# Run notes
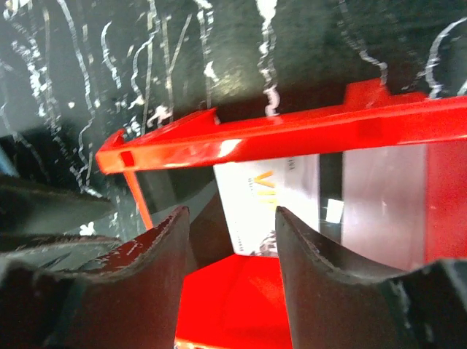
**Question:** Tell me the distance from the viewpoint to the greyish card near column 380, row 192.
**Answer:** The distance between the lens and the greyish card near column 380, row 192 is 157 mm.

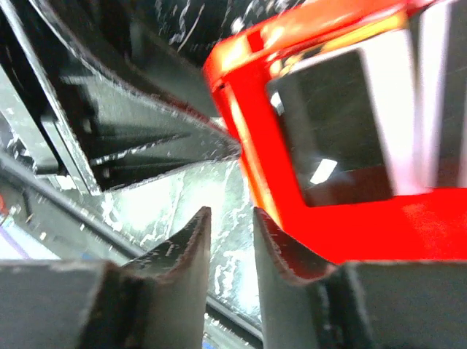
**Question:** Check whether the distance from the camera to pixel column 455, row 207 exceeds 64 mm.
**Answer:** yes

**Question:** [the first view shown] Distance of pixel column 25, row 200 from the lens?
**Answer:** The range from the camera to pixel column 25, row 200 is 195 mm.

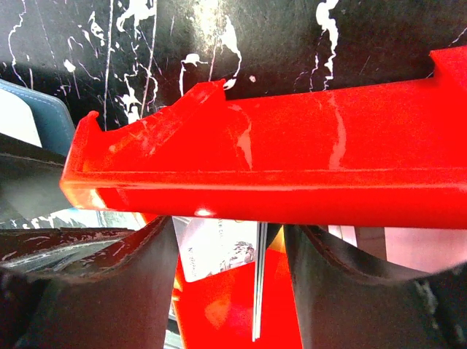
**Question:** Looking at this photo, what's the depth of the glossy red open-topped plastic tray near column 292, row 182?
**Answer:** In this image, the depth of the glossy red open-topped plastic tray near column 292, row 182 is roughly 57 mm.

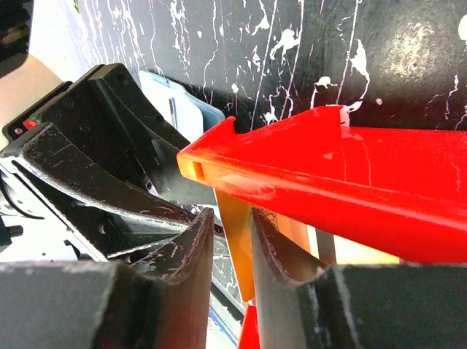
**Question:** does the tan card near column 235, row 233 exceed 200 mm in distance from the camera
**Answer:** no

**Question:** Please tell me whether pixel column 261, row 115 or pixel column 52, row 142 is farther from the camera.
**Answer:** Of the pair pixel column 261, row 115 and pixel column 52, row 142, the one farther out is pixel column 261, row 115.

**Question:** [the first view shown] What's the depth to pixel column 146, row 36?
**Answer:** Pixel column 146, row 36 has a depth from the camera of 175 mm.

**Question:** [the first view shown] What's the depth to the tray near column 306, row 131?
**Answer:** The tray near column 306, row 131 sits 85 mm from the camera.

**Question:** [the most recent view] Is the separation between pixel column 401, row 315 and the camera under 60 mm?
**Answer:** yes

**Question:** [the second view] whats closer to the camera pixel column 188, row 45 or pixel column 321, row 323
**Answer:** Comparing how far pixel column 188, row 45 and pixel column 321, row 323 are from the camera, the nearer is pixel column 321, row 323.

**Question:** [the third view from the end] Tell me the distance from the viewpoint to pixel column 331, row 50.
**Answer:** Relative to the camera, pixel column 331, row 50 sits at a depth of 151 mm.

